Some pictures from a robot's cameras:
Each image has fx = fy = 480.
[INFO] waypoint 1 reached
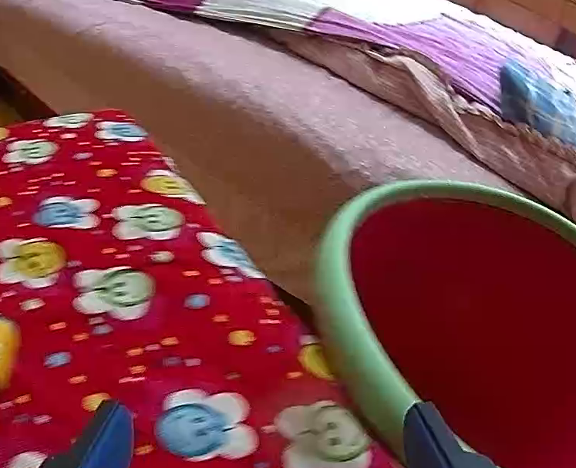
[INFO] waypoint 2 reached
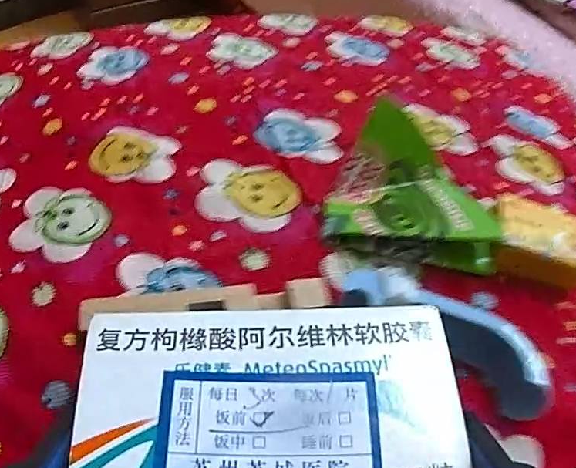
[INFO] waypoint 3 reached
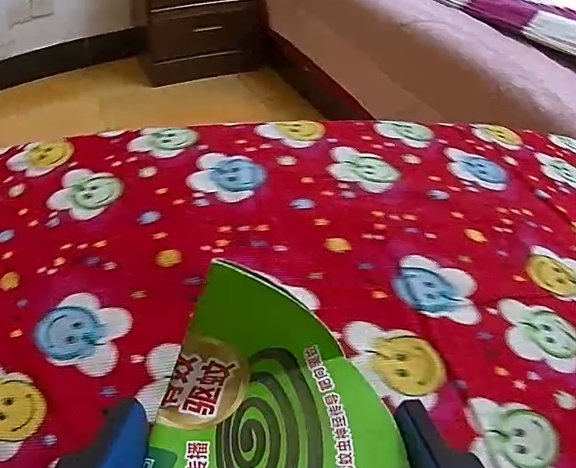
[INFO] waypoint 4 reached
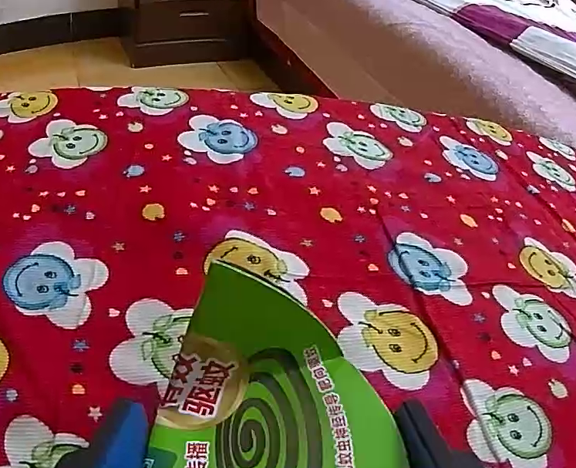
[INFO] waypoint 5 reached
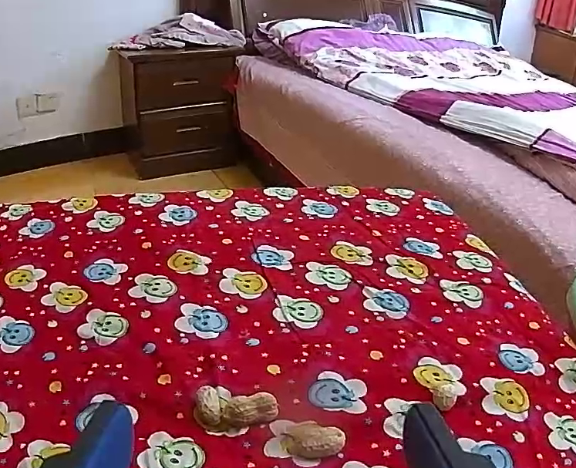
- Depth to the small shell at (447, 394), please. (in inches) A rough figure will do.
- 11 inches
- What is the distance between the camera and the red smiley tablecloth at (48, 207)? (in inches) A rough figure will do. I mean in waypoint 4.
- 7 inches
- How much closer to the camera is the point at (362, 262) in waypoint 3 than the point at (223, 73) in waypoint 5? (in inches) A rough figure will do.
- 63 inches
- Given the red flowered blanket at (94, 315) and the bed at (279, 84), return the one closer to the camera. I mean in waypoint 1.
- the red flowered blanket
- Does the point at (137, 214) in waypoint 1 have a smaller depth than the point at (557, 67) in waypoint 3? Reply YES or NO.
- YES
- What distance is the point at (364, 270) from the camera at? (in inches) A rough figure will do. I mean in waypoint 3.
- 8 inches
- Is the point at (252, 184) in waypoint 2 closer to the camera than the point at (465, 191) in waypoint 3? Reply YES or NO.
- YES
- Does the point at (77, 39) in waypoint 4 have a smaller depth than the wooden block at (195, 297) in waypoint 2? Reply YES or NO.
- NO
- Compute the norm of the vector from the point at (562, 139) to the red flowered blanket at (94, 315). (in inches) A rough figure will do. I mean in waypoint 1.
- 25 inches
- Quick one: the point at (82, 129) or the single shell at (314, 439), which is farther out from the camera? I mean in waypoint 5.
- the point at (82, 129)
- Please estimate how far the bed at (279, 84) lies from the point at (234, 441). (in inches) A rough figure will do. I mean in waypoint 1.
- 27 inches
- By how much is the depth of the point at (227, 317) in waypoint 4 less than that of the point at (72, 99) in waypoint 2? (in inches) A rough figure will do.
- 4 inches
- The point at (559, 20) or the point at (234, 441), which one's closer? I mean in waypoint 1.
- the point at (234, 441)
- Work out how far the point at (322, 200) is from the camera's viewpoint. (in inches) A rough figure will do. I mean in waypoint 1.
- 27 inches
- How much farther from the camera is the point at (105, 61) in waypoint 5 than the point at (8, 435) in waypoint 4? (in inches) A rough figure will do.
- 68 inches
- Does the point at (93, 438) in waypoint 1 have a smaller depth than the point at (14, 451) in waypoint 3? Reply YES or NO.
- YES
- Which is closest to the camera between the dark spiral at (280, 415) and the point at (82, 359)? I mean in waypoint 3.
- the dark spiral at (280, 415)
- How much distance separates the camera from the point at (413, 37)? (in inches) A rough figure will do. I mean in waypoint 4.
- 36 inches
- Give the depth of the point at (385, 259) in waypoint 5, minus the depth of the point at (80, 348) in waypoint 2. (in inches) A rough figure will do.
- 12 inches
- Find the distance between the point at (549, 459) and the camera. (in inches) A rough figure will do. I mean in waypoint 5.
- 9 inches
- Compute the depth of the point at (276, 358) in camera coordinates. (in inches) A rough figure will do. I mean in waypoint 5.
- 12 inches
